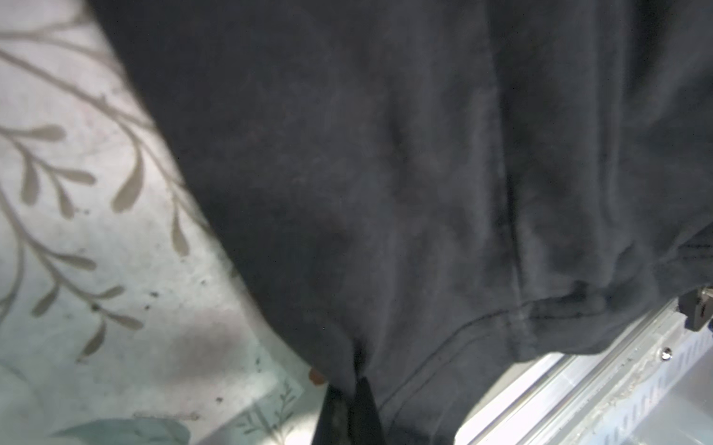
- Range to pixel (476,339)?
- 124 mm.
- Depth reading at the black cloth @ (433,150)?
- 82 mm.
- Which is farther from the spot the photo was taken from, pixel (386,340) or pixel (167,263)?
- Pixel (386,340).
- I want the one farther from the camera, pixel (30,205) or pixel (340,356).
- Pixel (340,356).
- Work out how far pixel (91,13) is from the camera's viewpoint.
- 59 mm.
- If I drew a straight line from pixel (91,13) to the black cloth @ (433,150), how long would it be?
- 77 mm.
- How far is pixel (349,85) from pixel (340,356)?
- 69 mm.
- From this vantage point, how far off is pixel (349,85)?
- 69 mm.
